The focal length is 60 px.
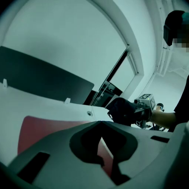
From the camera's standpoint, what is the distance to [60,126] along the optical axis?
0.26 m

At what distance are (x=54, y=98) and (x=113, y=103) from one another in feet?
1.35

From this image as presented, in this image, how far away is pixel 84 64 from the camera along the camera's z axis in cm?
49.5

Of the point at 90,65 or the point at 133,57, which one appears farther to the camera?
the point at 133,57

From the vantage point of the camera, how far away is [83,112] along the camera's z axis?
18.30 inches

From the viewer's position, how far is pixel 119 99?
0.20 meters

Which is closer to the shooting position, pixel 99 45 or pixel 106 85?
pixel 99 45

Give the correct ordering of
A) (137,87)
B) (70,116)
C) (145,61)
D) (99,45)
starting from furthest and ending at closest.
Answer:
(137,87), (145,61), (99,45), (70,116)

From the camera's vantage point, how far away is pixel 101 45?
1.456 ft

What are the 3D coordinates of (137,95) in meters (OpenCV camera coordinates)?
(1.366, 0.030, 1.458)

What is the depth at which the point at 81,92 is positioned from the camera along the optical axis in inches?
18.08

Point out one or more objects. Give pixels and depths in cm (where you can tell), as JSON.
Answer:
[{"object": "cloth", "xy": [124, 109], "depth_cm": 17.6}, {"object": "dark panel", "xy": [45, 75]}]

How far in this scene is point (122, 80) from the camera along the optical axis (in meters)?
0.97

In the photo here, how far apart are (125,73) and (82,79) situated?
0.89 metres

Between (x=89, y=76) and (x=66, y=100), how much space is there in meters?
0.34

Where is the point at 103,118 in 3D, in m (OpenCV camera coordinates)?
(0.090, 0.247, 0.544)

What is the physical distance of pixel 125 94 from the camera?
1.19 m

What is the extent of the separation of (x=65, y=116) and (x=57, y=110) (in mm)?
71
